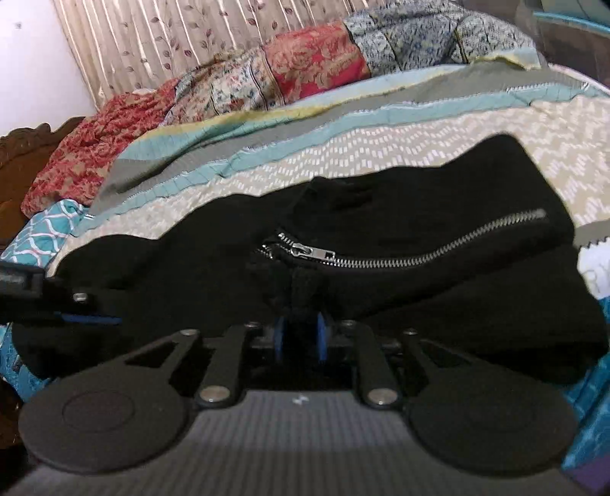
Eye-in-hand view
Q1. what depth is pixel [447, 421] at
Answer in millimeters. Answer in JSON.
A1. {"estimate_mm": 43}

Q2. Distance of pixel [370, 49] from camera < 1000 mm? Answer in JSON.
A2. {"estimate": true}

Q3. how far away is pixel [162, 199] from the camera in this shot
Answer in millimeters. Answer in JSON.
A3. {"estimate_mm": 521}

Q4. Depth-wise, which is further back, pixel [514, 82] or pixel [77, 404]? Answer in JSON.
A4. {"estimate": "pixel [514, 82]"}

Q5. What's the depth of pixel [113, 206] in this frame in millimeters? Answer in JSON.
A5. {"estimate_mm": 694}

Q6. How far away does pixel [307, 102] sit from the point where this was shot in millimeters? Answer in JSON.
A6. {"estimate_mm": 567}

